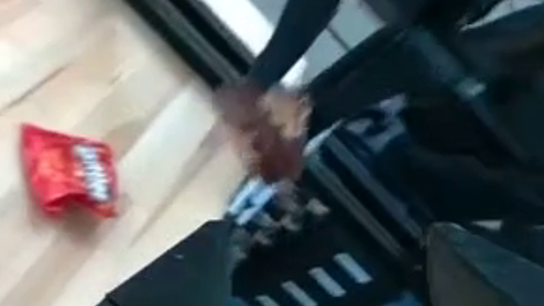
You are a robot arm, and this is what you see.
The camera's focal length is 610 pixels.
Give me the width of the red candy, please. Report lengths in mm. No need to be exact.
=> 63 mm
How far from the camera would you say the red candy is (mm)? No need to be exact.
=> 429 mm
